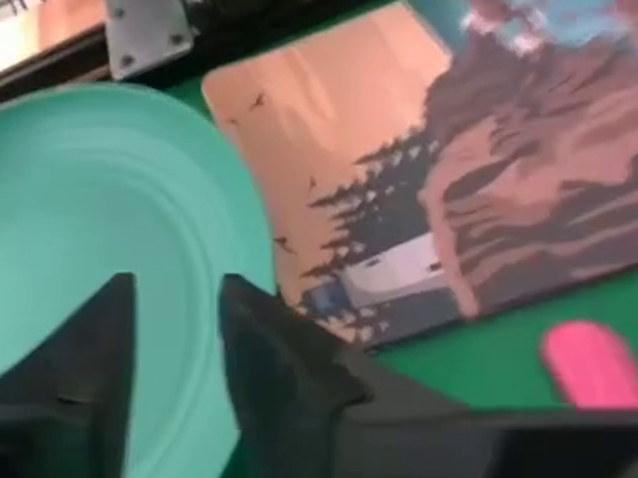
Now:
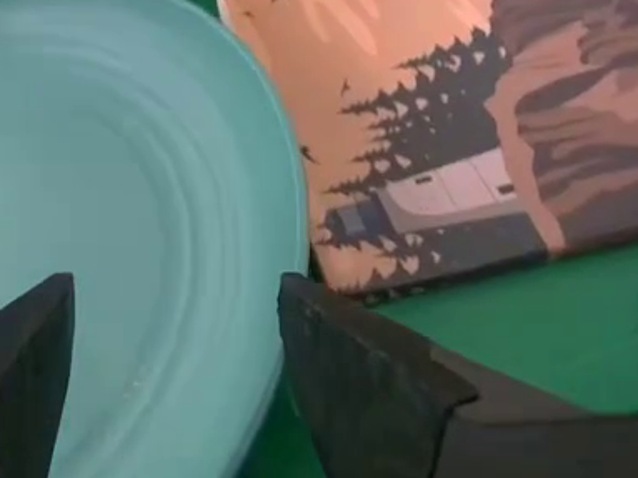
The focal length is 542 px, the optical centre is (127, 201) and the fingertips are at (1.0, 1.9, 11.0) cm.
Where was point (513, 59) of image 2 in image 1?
[441, 153]
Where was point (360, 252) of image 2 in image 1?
[328, 324]
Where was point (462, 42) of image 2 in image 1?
[401, 139]
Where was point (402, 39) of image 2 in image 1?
[354, 138]
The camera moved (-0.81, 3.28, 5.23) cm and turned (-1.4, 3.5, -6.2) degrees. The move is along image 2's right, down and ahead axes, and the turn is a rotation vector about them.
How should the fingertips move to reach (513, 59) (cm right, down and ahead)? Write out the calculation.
In image 1: (441, 153)
Lens distortion: small
Corrected for the turn = (441, 153) rotated by (1.4, -3.5, 6.2) degrees = (403, 173)
Parallax in y = 173 - 59 = 114 px
Pixels from centre = 173 - 201 = -28 px
Depth = (focal length * move down - pixels from centre * move ahead) / parallax = (542 * 3.28 - (-28) * 5.23) / 114 = (1777.76 - (-146.44)) / 114 = 1924.2 / 114 = 16.9 cm
Right of the camera ~ 12.2 cm
Down from the camera ~ -4.5 cm
Offset = (right, down, depth) - fingertips = (12.2, -4.5, 16.9) - (1.0, 1.9, 11.0) = (11.2, -6.4, 5.9) cm
Would closing now pinch that exact spot? no
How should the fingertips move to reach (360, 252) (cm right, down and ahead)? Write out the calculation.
In image 1: (328, 324)
Lens distortion: small
Corrected for the turn = (328, 324) rotated by (1.4, -3.5, 6.2) degrees = (277, 327)
Parallax in x = 277 - 360 = -83 px
Pixels from centre = 277 - 127 = 150 px
Depth = (focal length * move right - pixels from centre * move ahead) / parallax = (542 * (-0.81) - 150 * 5.23) / (-83) = (-439.02 - 784.5) / (-83) = -1223.52 / (-83) = 14.7 cm
Right of the camera = (x - centre x) * depth / focal length = (360 - 127) * 14.7 / 542 = 6.3 cm
Down from the camera = (y - centre y) * depth / focal length = (252 - 201) * 14.7 / 542 = 1.4 cm
Offset = (right, down, depth) - fingertips = (6.3, 1.4, 14.7) - (1.0, 1.9, 11.0) = (5.3, -0.5, 3.7) cm
Would closing now pinch that exact spot? no
